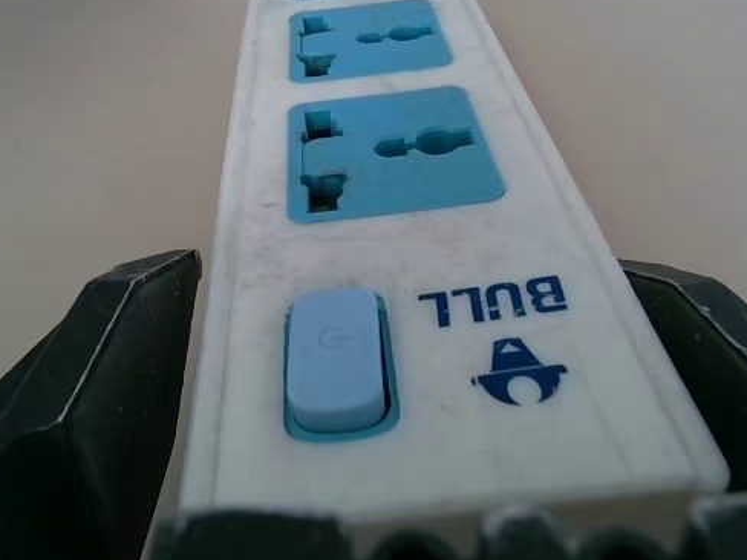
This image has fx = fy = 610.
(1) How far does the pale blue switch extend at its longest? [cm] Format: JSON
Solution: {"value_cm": 1.7}
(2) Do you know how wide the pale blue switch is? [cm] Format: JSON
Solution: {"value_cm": 1.1}
